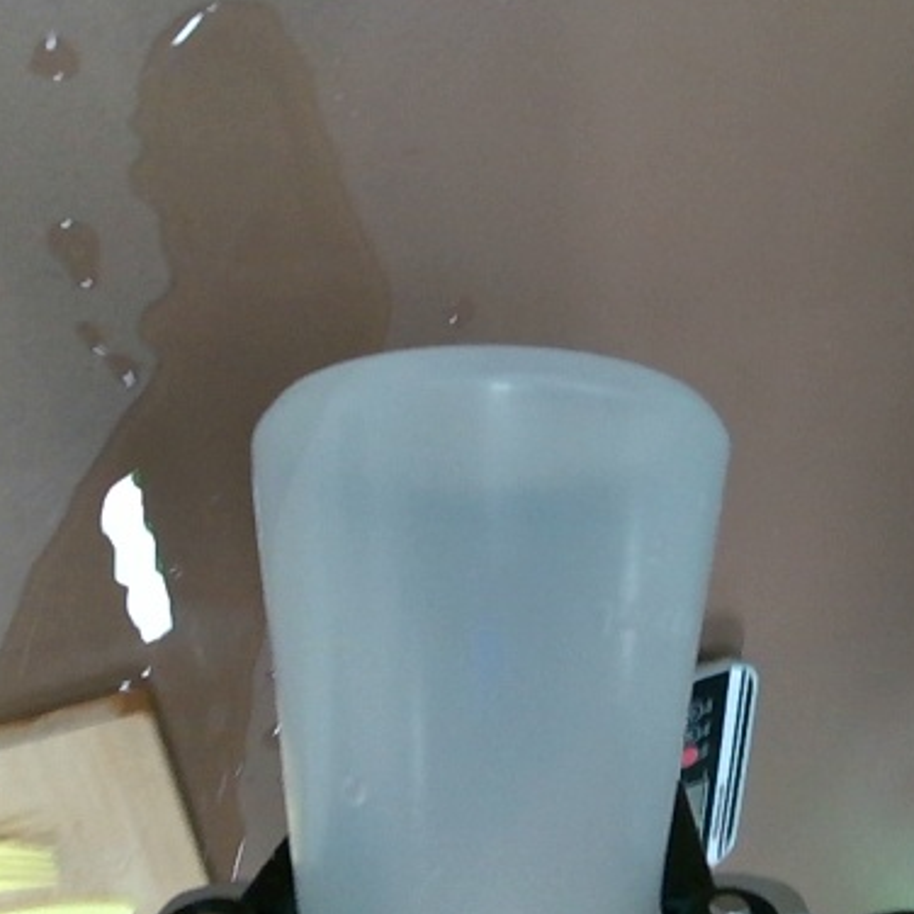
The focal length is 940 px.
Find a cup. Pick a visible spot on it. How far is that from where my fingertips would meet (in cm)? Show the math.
Where the fingertips would meet: at (500, 822), depth: about 16.4 cm
Cup: at (489, 518), depth: about 11.6 cm
Ahead = object depth - fingertip depth = 11.6 - 16.4 = -4.8 cm
Right of the fingertips: about 0.2 cm
Down from the fingertips: about -5.5 cm
Straight-line distance = sqrt(ahead^2 + right^2 + down^2) = sqrt((-4.8)^2 + 0.2^2 + (-5.5)^2) = 7.3 cm
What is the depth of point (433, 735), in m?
0.12
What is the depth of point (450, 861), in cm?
11.4
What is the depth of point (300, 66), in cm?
27.8
